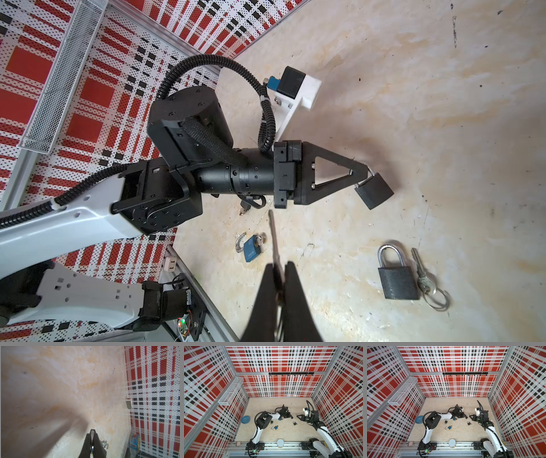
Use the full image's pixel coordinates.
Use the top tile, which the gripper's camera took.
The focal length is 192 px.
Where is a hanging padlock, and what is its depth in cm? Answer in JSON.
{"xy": [375, 192], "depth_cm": 21.7}
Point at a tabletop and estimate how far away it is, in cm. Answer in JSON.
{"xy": [443, 118], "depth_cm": 21.3}
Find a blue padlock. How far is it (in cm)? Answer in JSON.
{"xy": [251, 250], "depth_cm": 36.7}
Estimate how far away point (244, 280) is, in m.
0.387
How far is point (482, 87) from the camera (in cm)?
19.5
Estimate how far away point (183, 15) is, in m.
0.655
